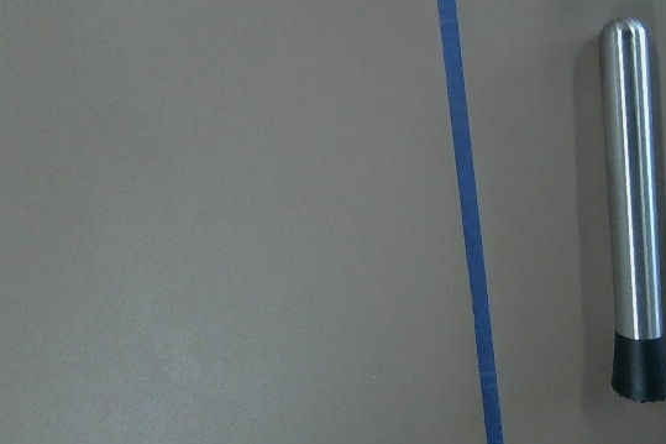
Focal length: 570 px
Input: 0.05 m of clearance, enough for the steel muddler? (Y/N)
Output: Y.
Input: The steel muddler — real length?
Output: Approximately 0.210 m.
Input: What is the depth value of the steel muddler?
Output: Approximately 0.310 m.
